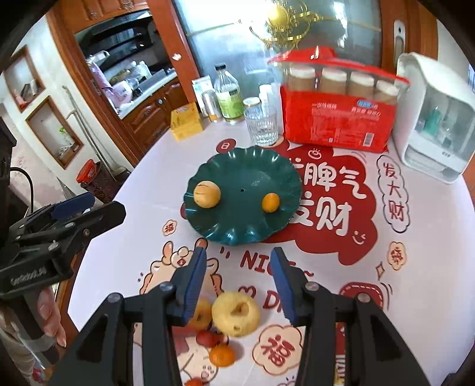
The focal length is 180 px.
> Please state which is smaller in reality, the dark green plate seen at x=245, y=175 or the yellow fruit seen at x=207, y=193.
The yellow fruit.
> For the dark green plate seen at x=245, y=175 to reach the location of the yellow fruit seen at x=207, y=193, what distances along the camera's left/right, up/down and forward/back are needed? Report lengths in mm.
74 millimetres left, then 45 millimetres down, then 58 millimetres back.
